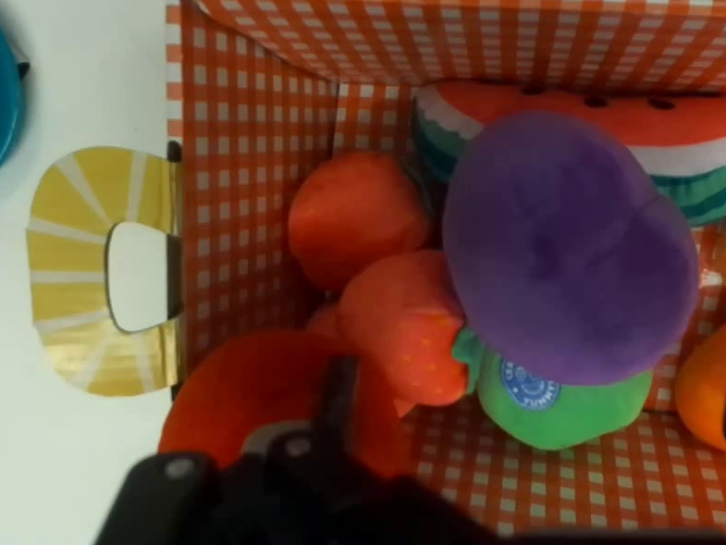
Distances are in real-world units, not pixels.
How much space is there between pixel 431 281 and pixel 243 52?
9.6 centimetres

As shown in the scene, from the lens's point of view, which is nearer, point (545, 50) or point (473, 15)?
point (473, 15)

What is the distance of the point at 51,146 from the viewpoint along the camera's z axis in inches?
12.78

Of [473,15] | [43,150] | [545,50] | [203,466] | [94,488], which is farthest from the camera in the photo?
[94,488]

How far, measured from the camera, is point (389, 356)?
210mm

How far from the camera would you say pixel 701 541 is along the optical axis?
9.1 cm

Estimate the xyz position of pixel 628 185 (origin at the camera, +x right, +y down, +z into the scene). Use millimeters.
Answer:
(70, -23, 174)

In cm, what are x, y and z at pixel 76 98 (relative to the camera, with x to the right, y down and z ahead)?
(-12.8, -7.8, 31.7)

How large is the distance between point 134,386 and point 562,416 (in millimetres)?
145

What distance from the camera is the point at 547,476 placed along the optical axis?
249 mm

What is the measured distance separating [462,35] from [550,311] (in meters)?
0.087

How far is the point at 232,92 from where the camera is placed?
0.727ft

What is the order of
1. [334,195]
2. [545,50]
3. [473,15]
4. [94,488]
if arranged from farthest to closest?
[94,488]
[334,195]
[545,50]
[473,15]

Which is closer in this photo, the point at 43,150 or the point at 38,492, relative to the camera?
the point at 43,150

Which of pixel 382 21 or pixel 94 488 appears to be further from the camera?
pixel 94 488

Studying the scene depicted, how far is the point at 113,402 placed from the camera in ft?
1.135

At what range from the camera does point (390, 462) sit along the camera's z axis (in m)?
0.184

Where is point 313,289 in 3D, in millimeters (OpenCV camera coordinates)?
(-20, 7, 280)

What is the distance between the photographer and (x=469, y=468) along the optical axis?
25.3cm

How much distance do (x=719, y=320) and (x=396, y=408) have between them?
0.464 ft

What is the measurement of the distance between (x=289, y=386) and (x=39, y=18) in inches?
9.08

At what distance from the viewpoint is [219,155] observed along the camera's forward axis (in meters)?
0.219

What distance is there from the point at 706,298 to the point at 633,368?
106mm
